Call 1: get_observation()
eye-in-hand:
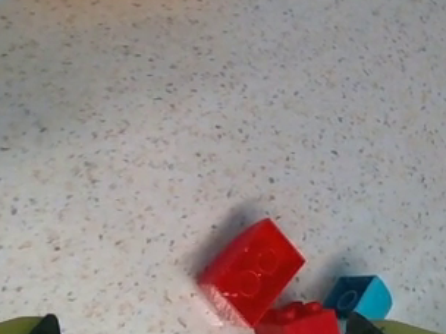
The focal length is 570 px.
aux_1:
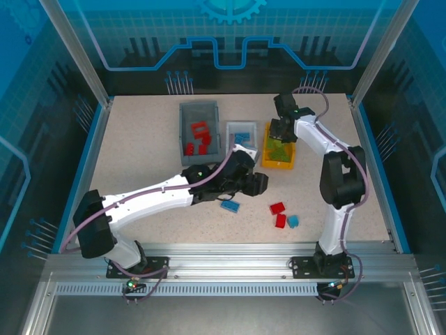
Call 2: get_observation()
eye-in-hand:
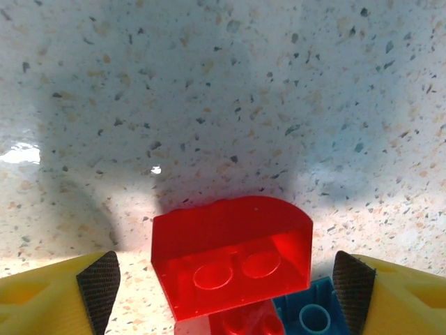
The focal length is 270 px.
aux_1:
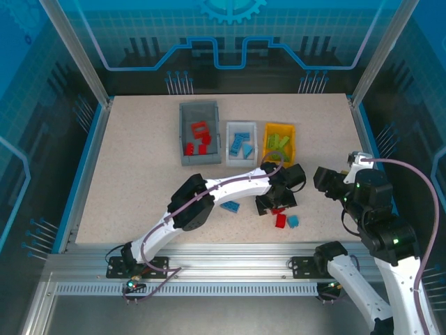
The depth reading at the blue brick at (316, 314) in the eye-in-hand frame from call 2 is 12.0 centimetres.
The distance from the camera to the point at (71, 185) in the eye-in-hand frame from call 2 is 8.5 centimetres.
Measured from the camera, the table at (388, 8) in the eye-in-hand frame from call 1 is 40.5 centimetres away.
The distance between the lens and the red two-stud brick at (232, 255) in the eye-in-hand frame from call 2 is 8.1 centimetres.
